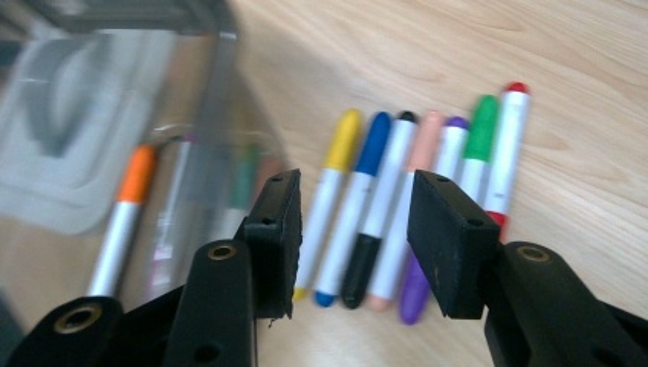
> what's the real distance the spot at pixel (469, 211) to the spot at pixel (324, 61)
(A) 0.856 m
(B) 0.109 m
(C) 0.431 m
(D) 0.217 m
D
> distance from camera to the spot at pixel (567, 233)?
(A) 0.116 m
(B) 0.200 m
B
> Which is at less depth: the spot at pixel (349, 201) or the spot at pixel (469, 211)?
(A) the spot at pixel (349, 201)
(B) the spot at pixel (469, 211)
B
> From the camera's point of view, which is nearer: the spot at pixel (636, 173) or the spot at pixel (324, 61)?
(A) the spot at pixel (636, 173)
(B) the spot at pixel (324, 61)
A
> Depth to the spot at pixel (555, 347), please.
(A) 0.086 m
(B) 0.156 m
(C) 0.047 m
C
> Work out how far the spot at pixel (590, 48) is from the camera's viewpoint.
(A) 0.132 m
(B) 0.046 m
(C) 0.223 m
(D) 0.078 m
C
> How far is the spot at pixel (590, 48) to the spot at pixel (349, 201)?
(A) 0.109 m
(B) 0.194 m
B
